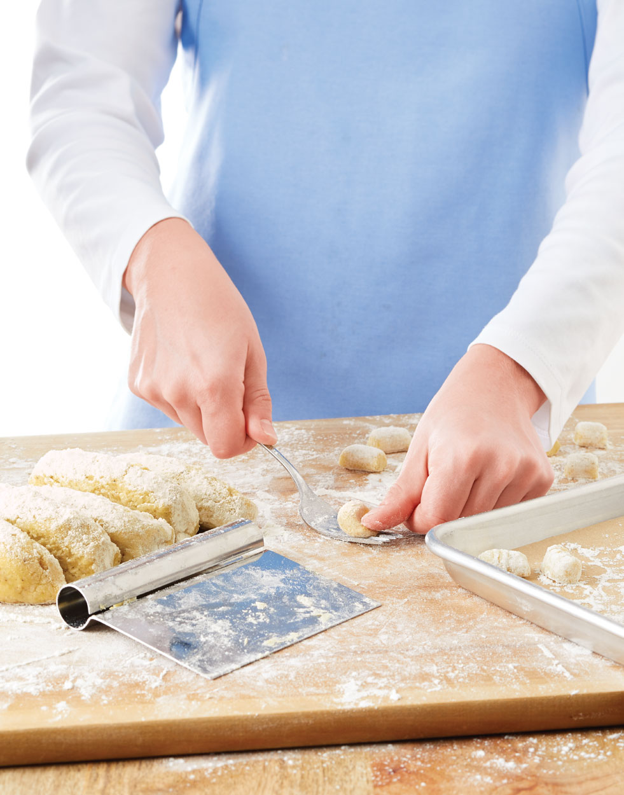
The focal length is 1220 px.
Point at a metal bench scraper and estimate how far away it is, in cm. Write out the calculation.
Location: (212, 601)
Opposite edges: (56, 601), (378, 603)
Size in pixels = √((378 − 56)² + (603 − 601)²) = 322 px
Physical size ≈ 15.0 cm
Depth = focal length × physical size / size in pixels = 1220 × 15.0 / 322 = 56.8 cm
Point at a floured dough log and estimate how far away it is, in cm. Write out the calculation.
Location: (119, 485)
Opposite edges: (41, 458), (199, 517)
Size in pixels = √((199 − 41)² + (517 − 458)²) = 169 px
Physical size ≈ 9.2 cm
Depth = focal length × physical size / size in pixels = 1220 × 9.2 / 169 = 66.4 cm
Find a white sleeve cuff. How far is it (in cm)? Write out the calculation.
Location: (540, 374)
Opposite edges: (495, 321), (560, 431)
Size in pixels = √((560 − 495)² + (431 − 321)²) = 128 px
Physical size ≈ 7.1 cm
Depth = focal length × physical size / size in pixels = 1220 × 7.1 / 128 = 67.7 cm
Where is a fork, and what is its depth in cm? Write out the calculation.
Location: (319, 507)
Opposite edges: (259, 444), (378, 544)
Size in pixels = √((378 − 259)² + (544 − 444)²) = 155 px
Physical size ≈ 8.7 cm
Depth = focal length × physical size / size in pixels = 1220 × 8.7 / 155 = 68.5 cm
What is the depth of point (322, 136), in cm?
87.5
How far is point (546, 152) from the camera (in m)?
0.888
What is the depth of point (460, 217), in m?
0.883
